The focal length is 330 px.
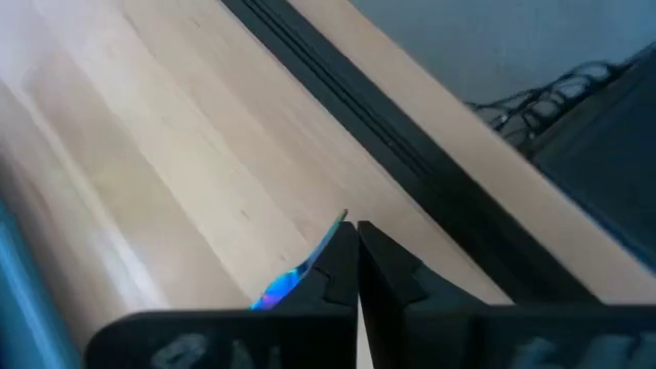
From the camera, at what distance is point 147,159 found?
0.692 feet

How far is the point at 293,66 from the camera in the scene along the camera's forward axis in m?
0.161

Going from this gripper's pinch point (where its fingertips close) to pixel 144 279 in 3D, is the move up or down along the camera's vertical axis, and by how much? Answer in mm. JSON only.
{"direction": "down", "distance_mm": 43}

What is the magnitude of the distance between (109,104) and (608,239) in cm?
28.5

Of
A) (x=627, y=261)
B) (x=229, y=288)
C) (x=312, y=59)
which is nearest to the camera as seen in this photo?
(x=627, y=261)

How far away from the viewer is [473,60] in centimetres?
84.4

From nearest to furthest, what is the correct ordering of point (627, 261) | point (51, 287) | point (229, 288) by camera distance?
point (627, 261)
point (229, 288)
point (51, 287)

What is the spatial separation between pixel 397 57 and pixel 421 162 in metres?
0.051

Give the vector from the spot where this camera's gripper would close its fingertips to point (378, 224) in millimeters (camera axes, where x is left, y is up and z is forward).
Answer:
(-13, -1, 46)

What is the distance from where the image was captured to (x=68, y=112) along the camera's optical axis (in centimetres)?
24.1

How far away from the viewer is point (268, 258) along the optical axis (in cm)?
17.8

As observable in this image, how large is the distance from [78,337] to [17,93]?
199 mm

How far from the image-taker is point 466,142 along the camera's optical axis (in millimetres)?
137

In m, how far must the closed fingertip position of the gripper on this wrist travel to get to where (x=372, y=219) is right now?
0.049

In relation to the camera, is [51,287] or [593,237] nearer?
[593,237]

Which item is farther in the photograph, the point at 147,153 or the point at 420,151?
the point at 147,153

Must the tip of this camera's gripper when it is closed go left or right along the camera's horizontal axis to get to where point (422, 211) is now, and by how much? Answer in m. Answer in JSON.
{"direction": "right", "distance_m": 0.032}

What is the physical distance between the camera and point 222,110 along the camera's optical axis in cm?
18.9

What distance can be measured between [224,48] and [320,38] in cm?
6.6

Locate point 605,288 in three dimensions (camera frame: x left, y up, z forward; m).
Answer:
(-0.098, -0.037, 0.116)

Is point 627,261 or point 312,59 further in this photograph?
point 312,59

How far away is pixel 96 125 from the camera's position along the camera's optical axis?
9.03 inches

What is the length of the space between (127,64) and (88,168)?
3.11 inches

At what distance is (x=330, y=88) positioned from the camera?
0.153 metres

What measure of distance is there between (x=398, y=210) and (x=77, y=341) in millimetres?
228

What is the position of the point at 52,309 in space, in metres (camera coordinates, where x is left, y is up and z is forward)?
(0.179, -0.081, 0.214)

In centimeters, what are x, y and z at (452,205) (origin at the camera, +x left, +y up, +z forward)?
(-5.2, -0.9, 13.7)
